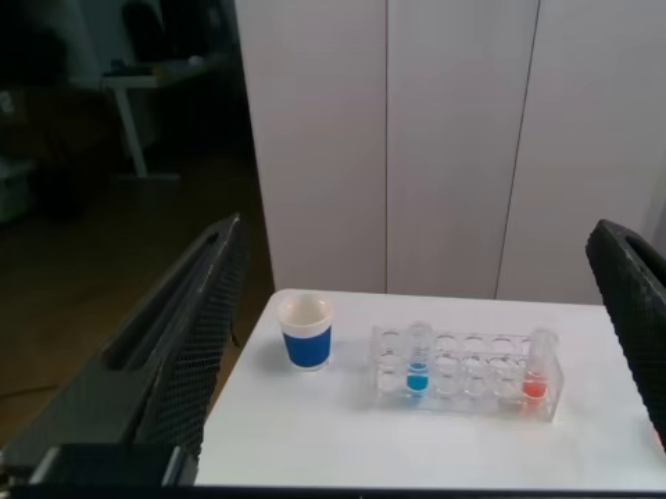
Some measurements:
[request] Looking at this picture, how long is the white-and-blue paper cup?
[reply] 10.5 cm
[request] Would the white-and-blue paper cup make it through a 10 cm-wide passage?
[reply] yes
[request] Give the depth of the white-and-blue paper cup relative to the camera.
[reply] 63.4 cm
